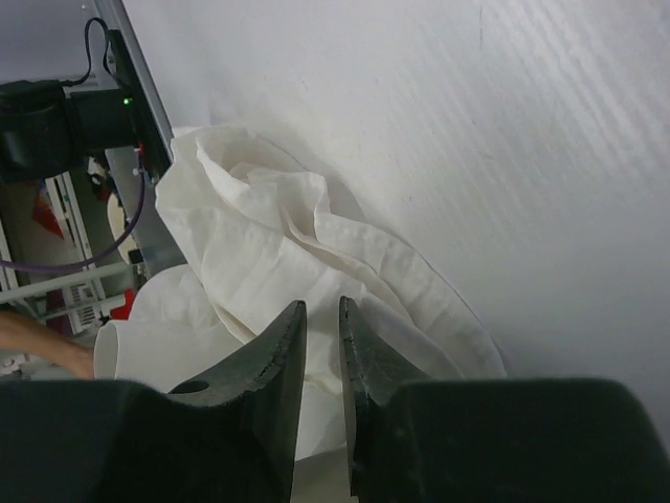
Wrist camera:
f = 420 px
I'd like the distance from the camera to the surface at (522, 311).
~11.1 cm
How much deeper does the surface at (246, 38) sit in the image than the surface at (265, 285)?
~3.3 cm
Quick one: how much further out is the surface at (36, 97) than the white skirt at (271, 241)?
~22.3 cm
depth check: the surface at (64, 296) beyond the surface at (291, 97)? True or false?
True
distance from camera to the surface at (28, 135)?
~39.0 cm
dist the surface at (246, 38) to the white skirt at (271, 241)?
~10.9 cm
